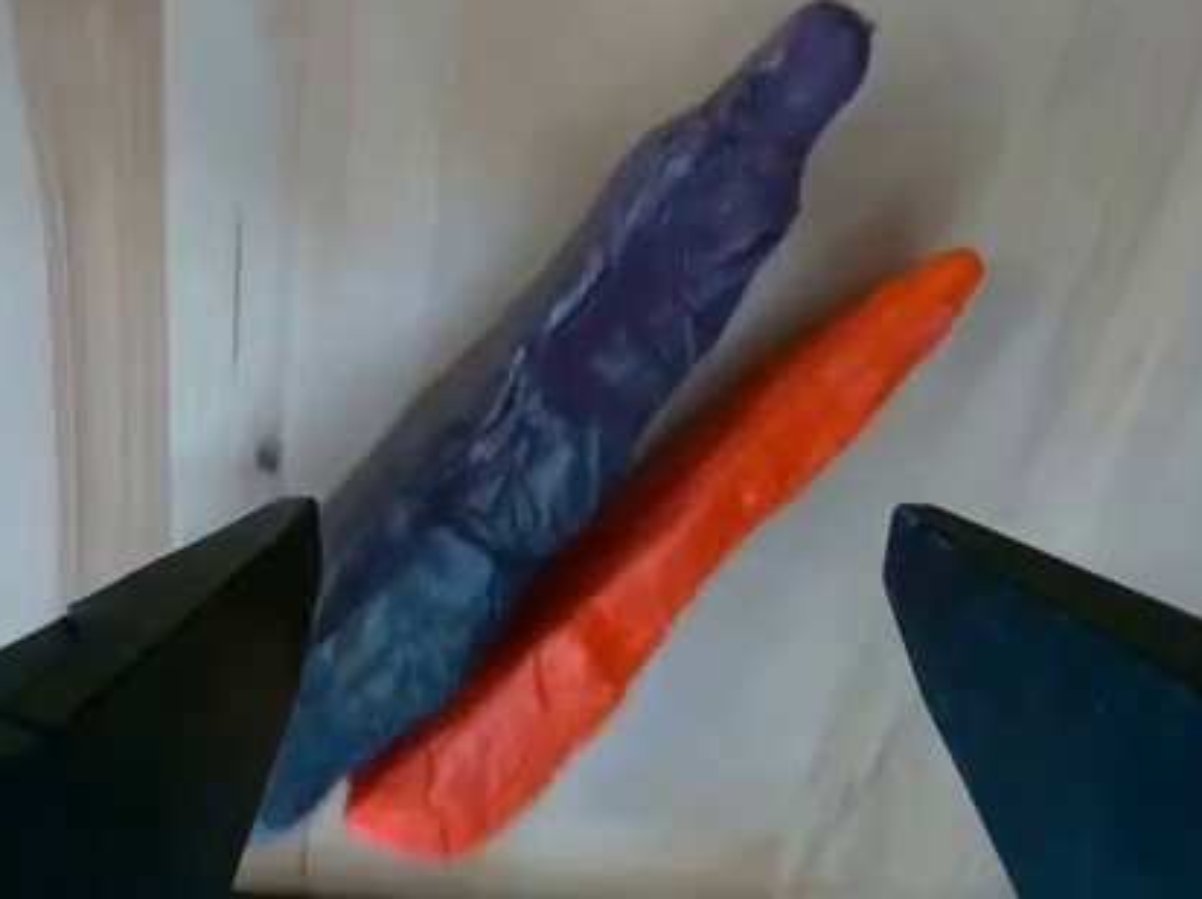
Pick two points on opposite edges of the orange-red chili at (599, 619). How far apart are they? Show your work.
Actual size ~ 13.6 cm
Edge pixels: (391, 847), (936, 253)
Apparent size = sqrt((936 - 391)**2 + (847 - 253)**2) = 806 px
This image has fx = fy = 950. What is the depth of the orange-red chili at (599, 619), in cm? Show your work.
Depth = focal length * actual size / apparent size = 950 * 13.6 / 806 = 16.0 cm
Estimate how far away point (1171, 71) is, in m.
0.14
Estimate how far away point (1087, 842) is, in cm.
7.6
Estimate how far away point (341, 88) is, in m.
0.14
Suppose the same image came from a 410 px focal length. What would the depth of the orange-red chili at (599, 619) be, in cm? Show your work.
Depth = focal length * actual size / apparent size = 410 * 13.6 / 806 = 6.9 cm
